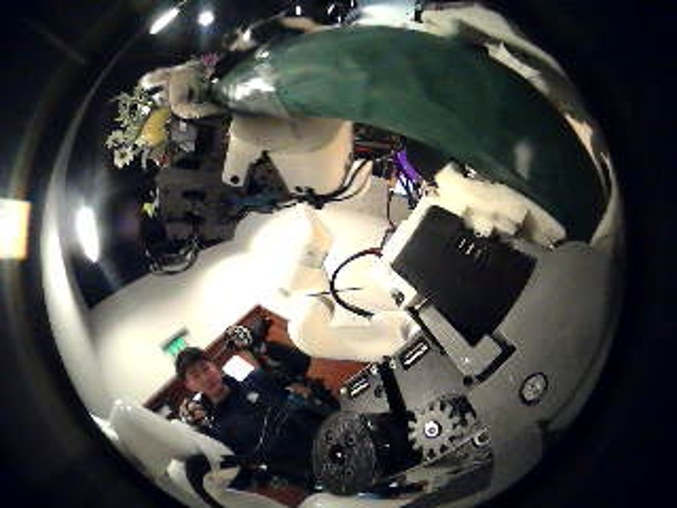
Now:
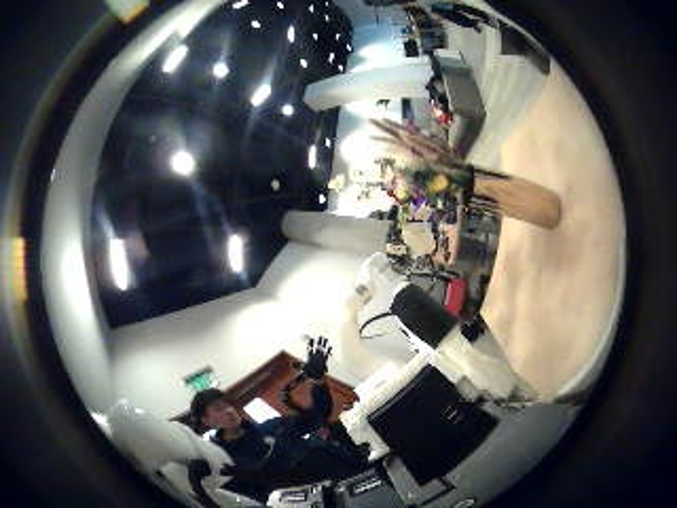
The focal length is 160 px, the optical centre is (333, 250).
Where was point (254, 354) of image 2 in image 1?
[230, 310]
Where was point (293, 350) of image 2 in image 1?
[267, 303]
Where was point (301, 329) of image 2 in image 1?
[275, 281]
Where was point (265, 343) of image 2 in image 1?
[240, 299]
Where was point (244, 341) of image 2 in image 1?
[218, 298]
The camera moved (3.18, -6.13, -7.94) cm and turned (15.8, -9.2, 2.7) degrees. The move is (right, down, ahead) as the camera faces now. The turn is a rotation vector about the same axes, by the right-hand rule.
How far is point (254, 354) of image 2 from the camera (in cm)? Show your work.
Match in image 1: (230, 310)
Lens distortion: too large to triangulate
Depth ≈ 151.3 cm
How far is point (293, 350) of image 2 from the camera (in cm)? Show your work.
Match in image 1: (267, 303)
Lens distortion: too large to triangulate
Depth ≈ 172.1 cm
